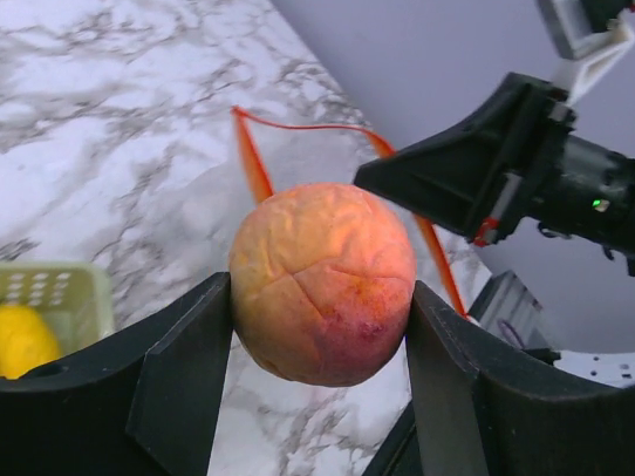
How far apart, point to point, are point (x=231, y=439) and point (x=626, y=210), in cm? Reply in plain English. The actual distance between point (x=231, y=439) and point (x=626, y=210) is close to 37.2 centimeters.
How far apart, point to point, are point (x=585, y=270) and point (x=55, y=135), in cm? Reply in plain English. The actual distance between point (x=585, y=270) and point (x=55, y=135) is close to 76.8 centimeters.
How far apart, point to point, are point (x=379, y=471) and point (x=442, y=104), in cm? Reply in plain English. The actual distance between point (x=379, y=471) and point (x=442, y=104) is close to 55.3 centimeters.
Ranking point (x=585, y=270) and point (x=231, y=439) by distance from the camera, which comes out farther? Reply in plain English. Comparing point (x=231, y=439) and point (x=585, y=270), the more distant object is point (x=585, y=270).
